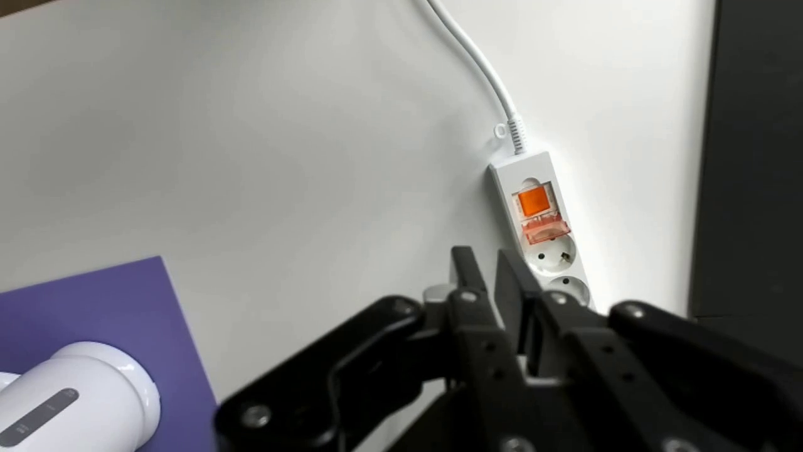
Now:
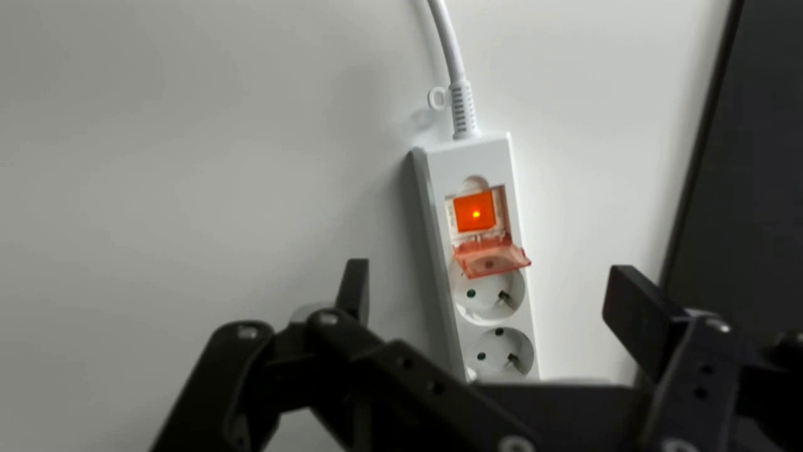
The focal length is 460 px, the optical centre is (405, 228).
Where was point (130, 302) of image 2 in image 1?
[331, 281]
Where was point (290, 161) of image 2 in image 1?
[412, 184]
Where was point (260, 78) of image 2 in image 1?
[388, 138]
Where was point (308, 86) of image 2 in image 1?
[417, 137]
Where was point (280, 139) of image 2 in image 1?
[404, 172]
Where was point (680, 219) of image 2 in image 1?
[707, 183]
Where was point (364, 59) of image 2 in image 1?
[449, 113]
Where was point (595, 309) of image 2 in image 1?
[645, 258]
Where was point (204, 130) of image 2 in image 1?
[360, 174]
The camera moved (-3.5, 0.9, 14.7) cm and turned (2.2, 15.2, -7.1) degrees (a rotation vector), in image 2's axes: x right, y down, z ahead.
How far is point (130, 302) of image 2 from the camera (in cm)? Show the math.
Same point in image 1: (331, 281)
Lens distortion: small
With the camera's turn undone = (331, 281) rotated by (-2.2, -15.2, 7.1) degrees = (188, 286)
Disparity in x = 188 − 130 = 58 px
Pixels from centre = 188 − 405 = -217 px
Depth = (focal length × move right − pixels from centre × move ahead) / disparity = (460 × (-3.5) − (-217) × 14.7) / 58 = (-1610 − (-3189.9)) / 58 = 1579.9 / 58 = 27.2 cm
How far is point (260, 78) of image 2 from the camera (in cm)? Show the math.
Same point in image 1: (388, 138)
Lens distortion: small
With the camera's turn undone = (388, 138) rotated by (-2.2, -15.2, 7.1) degrees = (273, 144)
Disparity in y = 144 − 78 = 66 px
Pixels from centre = 144 − 228 = -84 px
Depth = (focal length × move down − pixels from centre × move ahead) / disparity = (460 × 0.9 − (-84) × 14.7) / 66 = (414 − (-1234.8)) / 66 = 1648.8 / 66 = 25.0 cm
